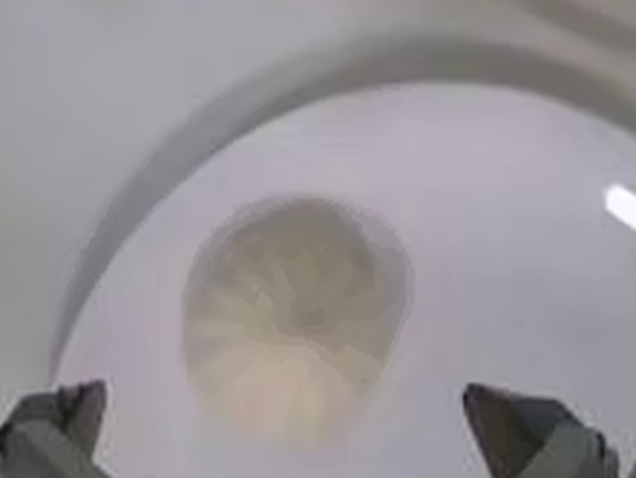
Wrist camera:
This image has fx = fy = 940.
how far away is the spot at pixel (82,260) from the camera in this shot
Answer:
about 38.3 centimeters
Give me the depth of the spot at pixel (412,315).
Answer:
about 39.2 centimeters
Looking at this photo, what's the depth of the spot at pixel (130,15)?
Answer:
about 38.7 centimeters
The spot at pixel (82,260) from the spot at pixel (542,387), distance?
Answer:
about 19.6 centimeters
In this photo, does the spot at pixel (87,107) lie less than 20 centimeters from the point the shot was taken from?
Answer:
no
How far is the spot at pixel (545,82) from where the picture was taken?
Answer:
about 40.9 centimeters
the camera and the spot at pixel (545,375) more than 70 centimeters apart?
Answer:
no
